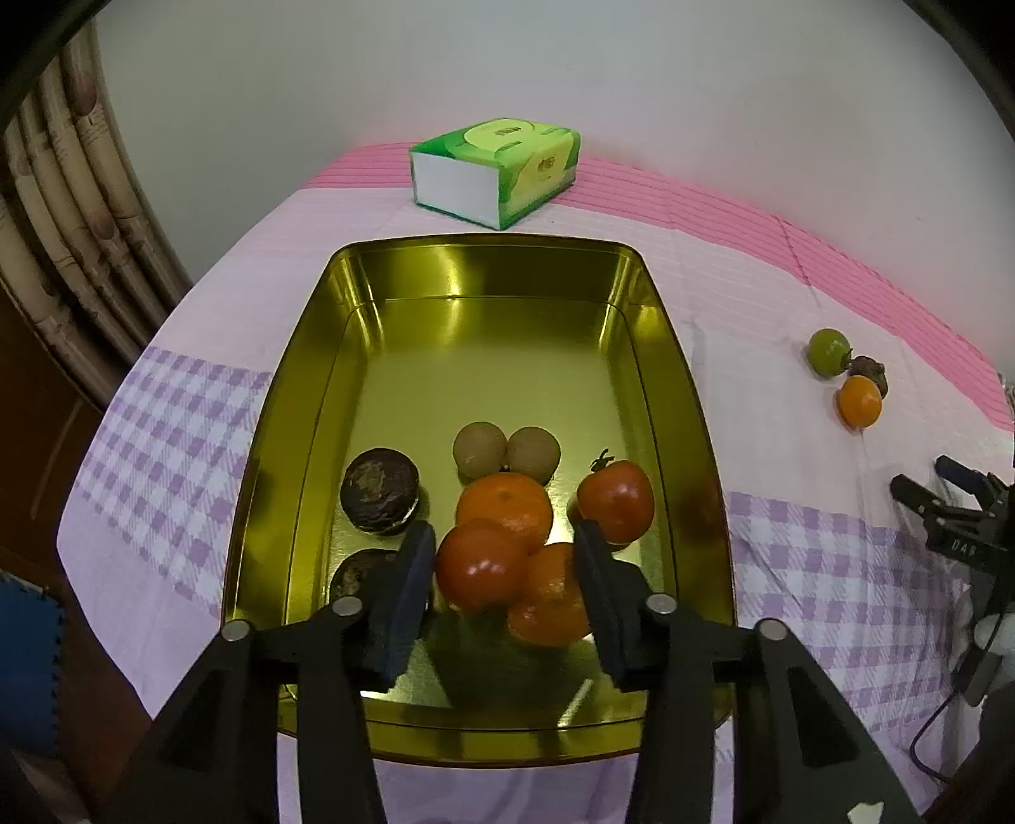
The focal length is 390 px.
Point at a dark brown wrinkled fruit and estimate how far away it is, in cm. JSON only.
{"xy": [379, 496], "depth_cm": 15.1}
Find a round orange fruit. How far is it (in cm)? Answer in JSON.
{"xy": [509, 499], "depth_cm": 14.5}
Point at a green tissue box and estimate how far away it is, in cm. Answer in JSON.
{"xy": [488, 173], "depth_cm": 24.5}
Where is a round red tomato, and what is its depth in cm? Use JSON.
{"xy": [615, 496], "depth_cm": 14.8}
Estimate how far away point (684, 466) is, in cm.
15.4
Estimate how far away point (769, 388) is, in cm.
21.2
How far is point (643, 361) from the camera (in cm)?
20.3
